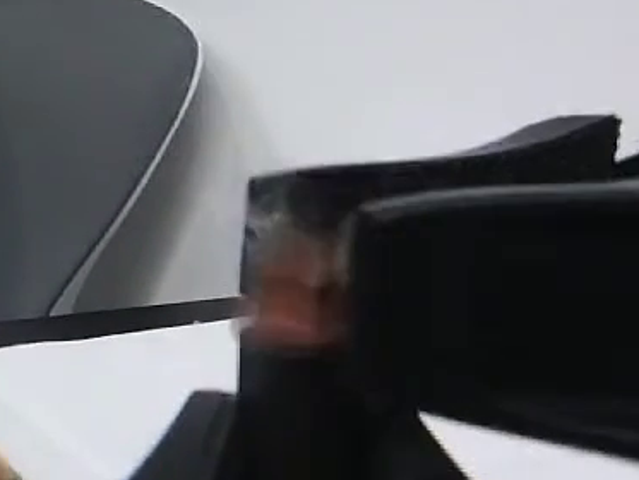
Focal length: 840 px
camera depth of the copper bolt located at (292,309)	104 millimeters
the spot at pixel (612,307) z distance from camera	95 millimeters
estimated depth of the spot at pixel (165,186)	1014 millimeters
farther of the spot at pixel (581,222) and the spot at pixel (65,208)	the spot at pixel (65,208)
